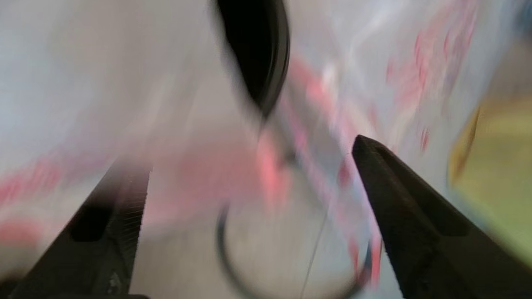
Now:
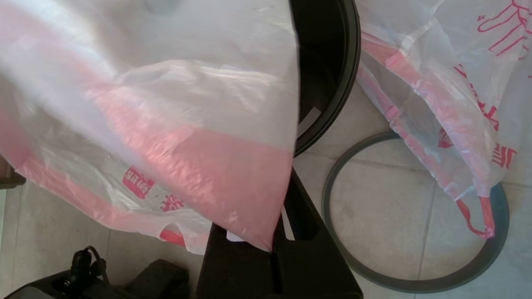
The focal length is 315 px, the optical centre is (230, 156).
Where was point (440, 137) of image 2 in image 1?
[339, 175]
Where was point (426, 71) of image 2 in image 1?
[342, 108]
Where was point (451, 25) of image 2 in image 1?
[366, 66]
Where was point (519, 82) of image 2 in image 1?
[411, 133]
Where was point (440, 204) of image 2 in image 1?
[327, 234]
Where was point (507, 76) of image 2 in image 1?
[405, 127]
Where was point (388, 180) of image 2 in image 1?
[285, 204]
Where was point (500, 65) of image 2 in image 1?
[401, 115]
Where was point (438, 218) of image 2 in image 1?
[324, 247]
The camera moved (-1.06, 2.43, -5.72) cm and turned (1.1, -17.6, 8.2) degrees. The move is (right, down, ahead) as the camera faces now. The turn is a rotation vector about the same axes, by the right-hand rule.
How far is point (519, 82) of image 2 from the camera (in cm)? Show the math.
In image 1: (411, 133)
Lens distortion: small
Corrected for the turn = (411, 133) rotated by (-1.1, 17.6, -8.2) degrees = (565, 93)
Disparity in x = 565 - 519 = 46 px
Pixels from centre = 565 - 230 = 335 px
Depth = (focal length * move right - pixels from centre * move ahead) / disparity = (315 * (-1.06) - 335 * (-5.72)) / 46 = (-333.9 - (-1916.2)) / 46 = 1582.3 / 46 = 34.4 cm
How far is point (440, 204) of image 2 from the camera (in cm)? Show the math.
In image 1: (327, 234)
Lens distortion: small
Corrected for the turn = (327, 234) rotated by (-1.1, 17.6, -8.2) degrees = (462, 229)
Disparity in y = 229 - 204 = 25 px
Pixels from centre = 229 - 156 = 73 px
Depth = (focal length * move down - pixels from centre * move ahead) / disparity = (315 * 2.43 - 73 * (-5.72)) / 25 = (765.45 - (-417.56)) / 25 = 1183.01 / 25 = 47.3 cm
